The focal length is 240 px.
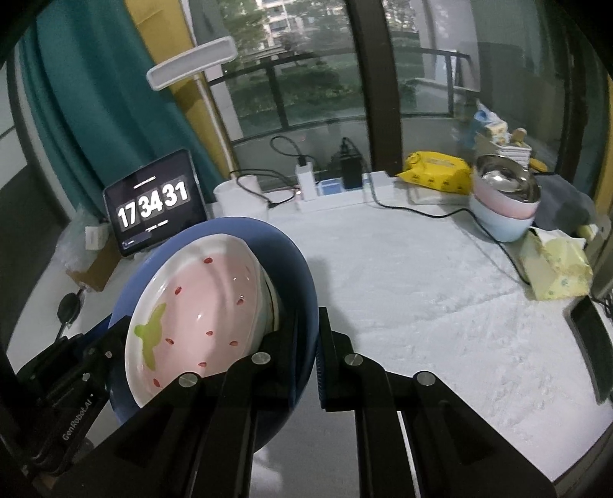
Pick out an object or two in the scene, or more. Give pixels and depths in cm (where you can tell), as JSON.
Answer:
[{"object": "pink plate", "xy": [199, 303], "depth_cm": 16.6}, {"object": "tablet clock", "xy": [155, 203], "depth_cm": 43.3}, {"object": "yellow wipes pack", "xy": [437, 171], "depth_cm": 35.1}, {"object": "tissue pack", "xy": [556, 268]}]

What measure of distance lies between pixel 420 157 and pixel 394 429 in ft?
1.46

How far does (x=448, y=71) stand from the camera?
0.37 m

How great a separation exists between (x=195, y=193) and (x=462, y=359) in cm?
52.4

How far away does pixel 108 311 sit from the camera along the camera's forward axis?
341mm

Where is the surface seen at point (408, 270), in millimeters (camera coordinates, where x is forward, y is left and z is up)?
(293, -141, -27)

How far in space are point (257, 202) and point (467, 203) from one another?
40.3 centimetres

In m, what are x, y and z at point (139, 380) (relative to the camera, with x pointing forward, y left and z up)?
(0.106, 0.104, -0.083)

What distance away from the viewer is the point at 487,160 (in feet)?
0.85

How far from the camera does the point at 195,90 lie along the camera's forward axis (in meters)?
0.33

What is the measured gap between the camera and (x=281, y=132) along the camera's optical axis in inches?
21.36

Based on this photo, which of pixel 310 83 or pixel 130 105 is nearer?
pixel 130 105

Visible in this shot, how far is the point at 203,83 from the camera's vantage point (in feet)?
1.01

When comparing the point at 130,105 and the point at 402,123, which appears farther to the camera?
the point at 402,123

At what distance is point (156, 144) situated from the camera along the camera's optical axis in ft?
1.36

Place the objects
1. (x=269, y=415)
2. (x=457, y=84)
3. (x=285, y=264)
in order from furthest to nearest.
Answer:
(x=457, y=84)
(x=285, y=264)
(x=269, y=415)

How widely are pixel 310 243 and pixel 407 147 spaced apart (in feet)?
1.31

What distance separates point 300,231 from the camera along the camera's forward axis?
15.80 inches
